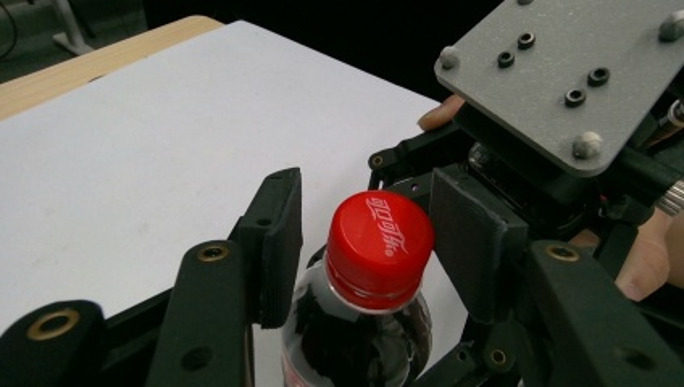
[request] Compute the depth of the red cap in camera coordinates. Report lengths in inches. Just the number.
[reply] 4.0
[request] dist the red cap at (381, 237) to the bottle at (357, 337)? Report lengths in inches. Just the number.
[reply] 1.6
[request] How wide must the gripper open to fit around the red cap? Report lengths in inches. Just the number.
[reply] 1.1
